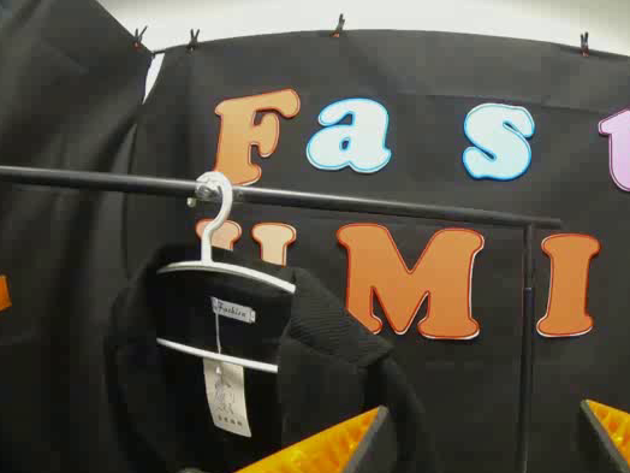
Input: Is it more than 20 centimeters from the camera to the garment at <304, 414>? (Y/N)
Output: Y
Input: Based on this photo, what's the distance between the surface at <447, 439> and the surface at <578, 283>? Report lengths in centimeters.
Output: My estimate is 66.6 centimeters.
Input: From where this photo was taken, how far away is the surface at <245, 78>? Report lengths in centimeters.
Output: Somewhere near 123.1 centimeters.
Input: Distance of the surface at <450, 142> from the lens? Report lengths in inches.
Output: Its depth is about 40.1 inches.
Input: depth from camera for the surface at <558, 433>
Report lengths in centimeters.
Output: Depth: 83.5 centimeters.
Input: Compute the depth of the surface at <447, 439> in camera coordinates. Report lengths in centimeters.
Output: The camera is 94.0 centimeters from the surface at <447, 439>.
